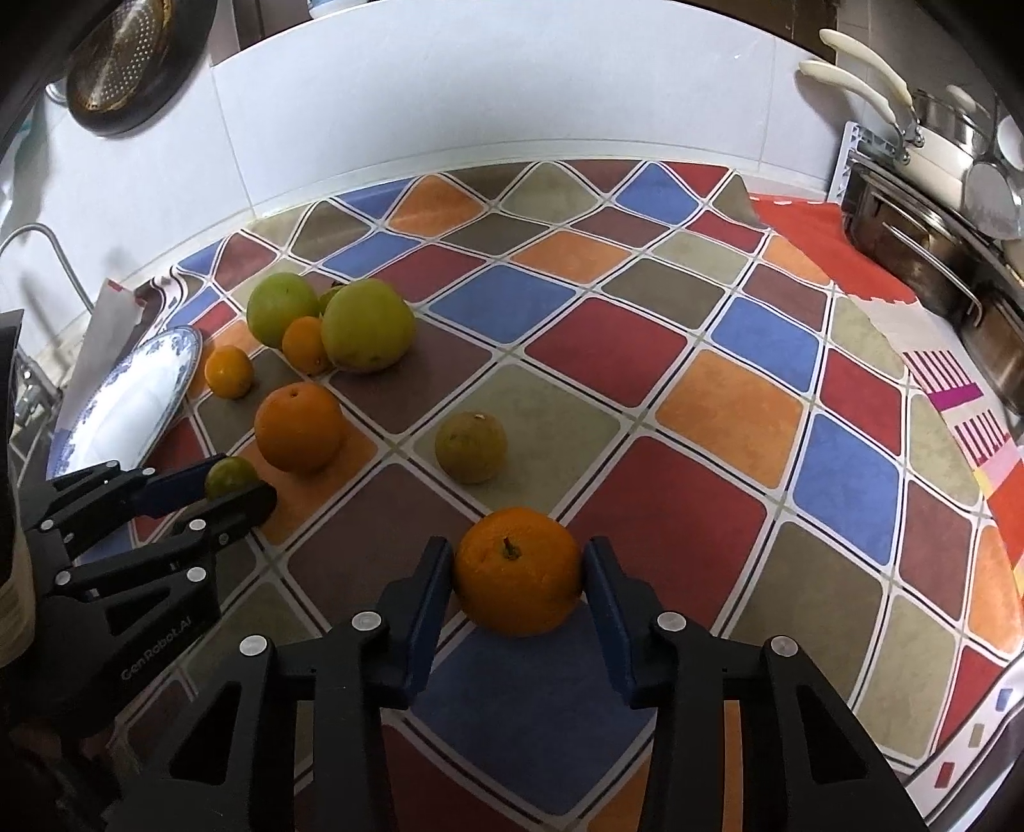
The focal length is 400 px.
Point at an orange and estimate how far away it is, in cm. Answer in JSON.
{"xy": [517, 561], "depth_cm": 10.1}
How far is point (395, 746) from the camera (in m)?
0.098
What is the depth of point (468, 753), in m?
0.097
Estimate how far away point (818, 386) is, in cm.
18.1
